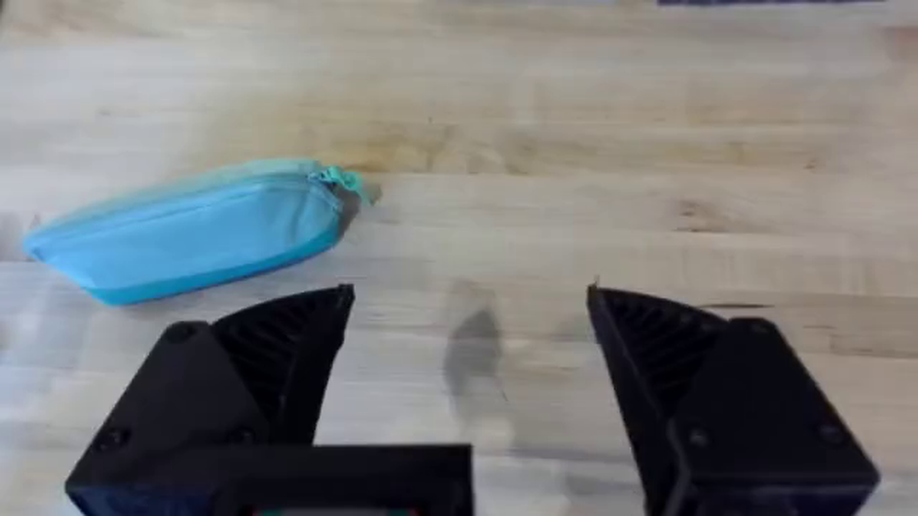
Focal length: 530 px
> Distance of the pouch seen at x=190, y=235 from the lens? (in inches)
15.1in
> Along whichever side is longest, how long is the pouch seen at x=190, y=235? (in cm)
23.8cm
